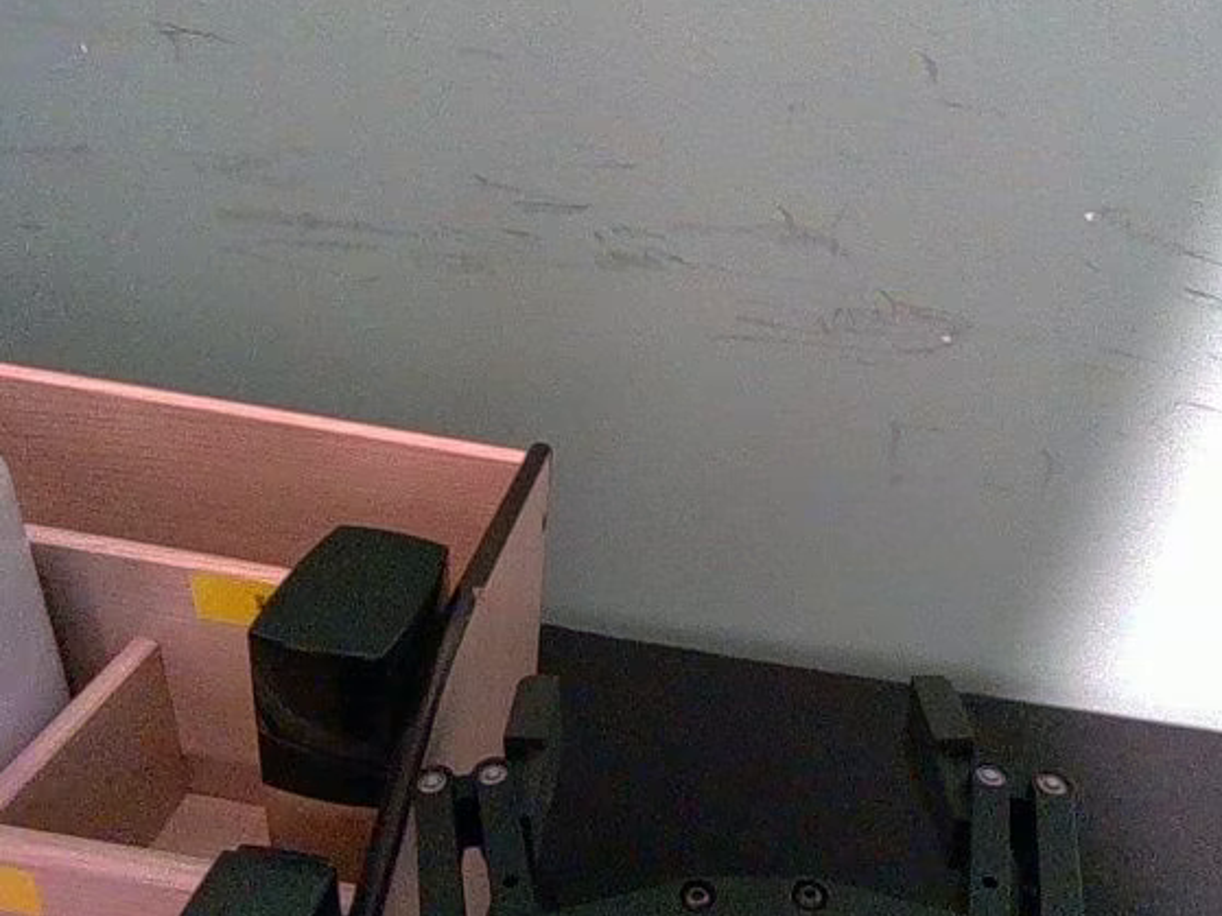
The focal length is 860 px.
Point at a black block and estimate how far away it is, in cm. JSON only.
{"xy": [346, 659], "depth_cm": 15.3}
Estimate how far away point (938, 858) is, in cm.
29.9
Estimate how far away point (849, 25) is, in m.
0.273
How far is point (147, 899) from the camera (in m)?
0.156
